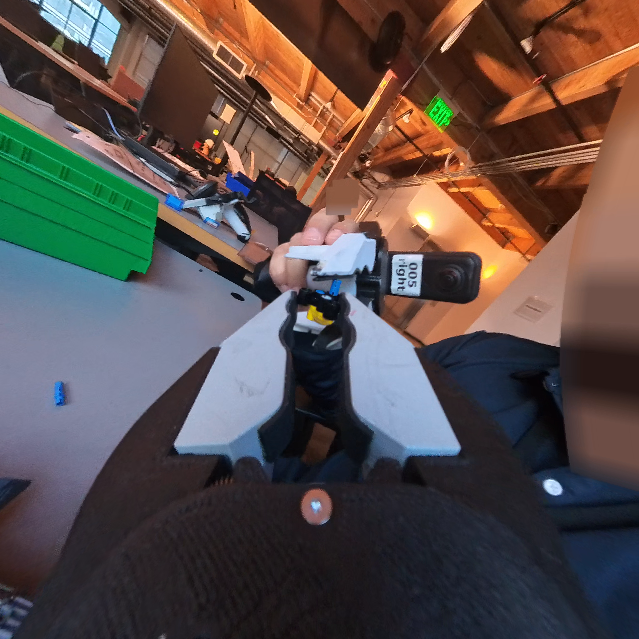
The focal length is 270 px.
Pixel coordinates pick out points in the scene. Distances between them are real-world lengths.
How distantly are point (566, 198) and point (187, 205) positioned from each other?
535.4 cm

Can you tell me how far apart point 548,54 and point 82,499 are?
4408 mm

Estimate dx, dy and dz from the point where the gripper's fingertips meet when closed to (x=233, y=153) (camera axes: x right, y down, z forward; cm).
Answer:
(-97.5, -186.8, 289.7)

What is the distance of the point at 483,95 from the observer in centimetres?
350.1

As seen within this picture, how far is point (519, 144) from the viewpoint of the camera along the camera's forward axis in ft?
12.343

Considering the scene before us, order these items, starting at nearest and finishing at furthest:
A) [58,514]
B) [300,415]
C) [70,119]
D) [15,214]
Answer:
1. [58,514]
2. [15,214]
3. [300,415]
4. [70,119]

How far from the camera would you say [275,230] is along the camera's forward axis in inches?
62.60

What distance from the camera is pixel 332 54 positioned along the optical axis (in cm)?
327.9

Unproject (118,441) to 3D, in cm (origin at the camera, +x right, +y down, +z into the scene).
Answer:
(-16.7, 10.1, 22.3)

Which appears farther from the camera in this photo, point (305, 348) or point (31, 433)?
point (305, 348)

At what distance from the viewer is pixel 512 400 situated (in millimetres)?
310

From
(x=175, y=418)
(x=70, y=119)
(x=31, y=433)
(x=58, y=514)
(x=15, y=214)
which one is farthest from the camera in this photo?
(x=70, y=119)

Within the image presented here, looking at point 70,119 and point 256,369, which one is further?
point 70,119

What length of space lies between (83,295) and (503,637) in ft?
1.473

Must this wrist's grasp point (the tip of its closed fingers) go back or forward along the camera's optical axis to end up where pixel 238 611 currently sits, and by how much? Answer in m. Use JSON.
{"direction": "back", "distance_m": 0.114}

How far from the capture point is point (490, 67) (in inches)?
121.85

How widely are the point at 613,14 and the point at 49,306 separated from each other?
3.995 metres

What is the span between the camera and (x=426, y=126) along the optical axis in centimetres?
464.3

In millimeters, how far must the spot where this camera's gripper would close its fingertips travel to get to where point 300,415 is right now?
384

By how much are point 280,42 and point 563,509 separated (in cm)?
702.4

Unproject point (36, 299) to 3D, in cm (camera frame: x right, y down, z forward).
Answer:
(-30.9, -2.2, 29.3)

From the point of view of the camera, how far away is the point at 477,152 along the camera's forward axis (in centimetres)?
381.5

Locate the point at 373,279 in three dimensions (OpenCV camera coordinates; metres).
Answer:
(0.046, -0.035, 0.232)

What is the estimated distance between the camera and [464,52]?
3.113 m

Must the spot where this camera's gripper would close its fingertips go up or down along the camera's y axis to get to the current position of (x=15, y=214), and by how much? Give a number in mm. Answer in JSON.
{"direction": "up", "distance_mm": 112}

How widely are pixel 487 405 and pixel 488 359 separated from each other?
0.235 ft

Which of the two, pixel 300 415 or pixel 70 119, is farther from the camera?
pixel 70 119
